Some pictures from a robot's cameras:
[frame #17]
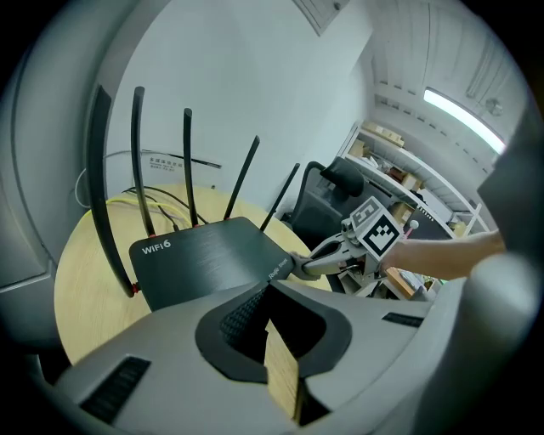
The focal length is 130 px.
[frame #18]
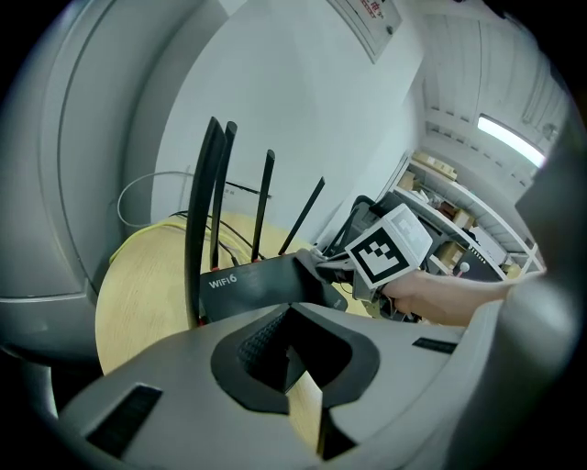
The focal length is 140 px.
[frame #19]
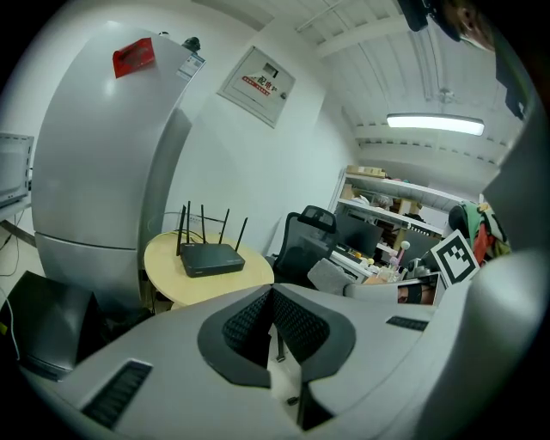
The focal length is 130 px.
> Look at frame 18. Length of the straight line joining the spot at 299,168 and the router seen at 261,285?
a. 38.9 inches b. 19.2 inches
b
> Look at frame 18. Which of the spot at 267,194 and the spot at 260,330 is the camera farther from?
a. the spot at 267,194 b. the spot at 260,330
a
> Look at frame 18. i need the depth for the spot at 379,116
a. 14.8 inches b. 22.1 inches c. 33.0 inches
b
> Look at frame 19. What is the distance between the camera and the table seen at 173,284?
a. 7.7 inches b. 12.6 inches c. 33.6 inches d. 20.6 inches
b
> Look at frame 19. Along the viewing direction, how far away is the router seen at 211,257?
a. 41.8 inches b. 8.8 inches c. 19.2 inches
c
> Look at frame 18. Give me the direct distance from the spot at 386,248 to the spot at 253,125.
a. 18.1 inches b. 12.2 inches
a
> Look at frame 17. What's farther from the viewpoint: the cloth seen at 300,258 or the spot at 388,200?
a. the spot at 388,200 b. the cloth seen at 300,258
a
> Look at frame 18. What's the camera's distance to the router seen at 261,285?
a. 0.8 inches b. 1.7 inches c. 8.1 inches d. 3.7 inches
c
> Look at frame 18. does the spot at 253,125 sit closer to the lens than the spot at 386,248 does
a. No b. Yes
a
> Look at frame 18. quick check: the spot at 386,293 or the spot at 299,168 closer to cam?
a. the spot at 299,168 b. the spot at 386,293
b
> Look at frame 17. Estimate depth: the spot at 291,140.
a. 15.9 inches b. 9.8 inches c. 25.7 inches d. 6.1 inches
c
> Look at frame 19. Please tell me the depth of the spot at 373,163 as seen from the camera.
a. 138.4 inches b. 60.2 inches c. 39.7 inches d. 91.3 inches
d
